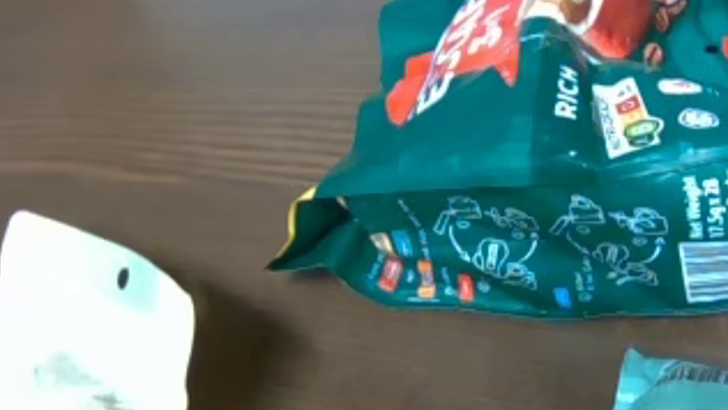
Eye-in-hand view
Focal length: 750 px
Please tell me whether the surface at (201, 31) or the surface at (224, 233) is farther from the camera.

The surface at (201, 31) is deeper.

I need the depth offset of the surface at (328, 160) relative to the surface at (298, 284), please.

By about 0.056 m.

the depth at the surface at (360, 137)?

0.359 m or so.

Give the depth of the surface at (155, 118) relative to the camera.

0.445 m, roughly.

Need depth of the surface at (54, 332) from the camera.

Somewhere near 0.303 m.

